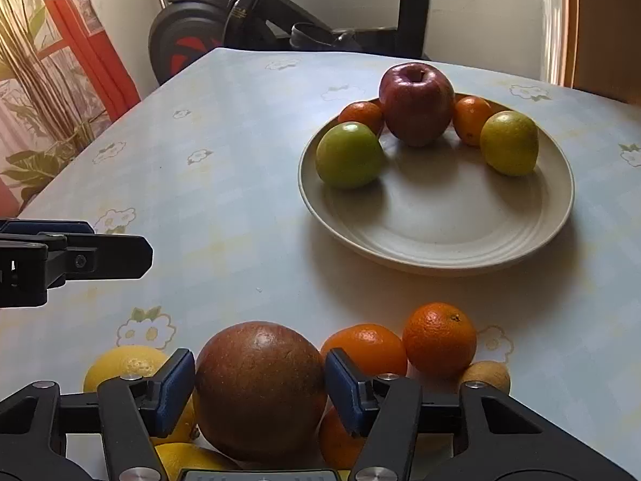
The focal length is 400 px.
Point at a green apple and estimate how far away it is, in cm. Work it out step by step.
Location: (350, 157)
Opposite edges: (334, 126), (361, 186)
Apparent size = sqrt((361 - 334)^2 + (186 - 126)^2) = 66 px
Physical size ≈ 4.5 cm
Distance = focal length * physical size / apparent size = 400 * 4.5 / 66 = 27.3 cm
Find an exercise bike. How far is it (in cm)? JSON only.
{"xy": [216, 4], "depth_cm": 83.3}
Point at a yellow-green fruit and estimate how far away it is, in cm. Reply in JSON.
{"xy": [509, 135], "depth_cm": 22.1}
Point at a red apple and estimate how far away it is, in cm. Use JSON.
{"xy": [416, 96], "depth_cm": 25.4}
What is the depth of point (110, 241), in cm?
15.8
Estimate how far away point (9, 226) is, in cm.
17.9
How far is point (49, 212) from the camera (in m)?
0.406
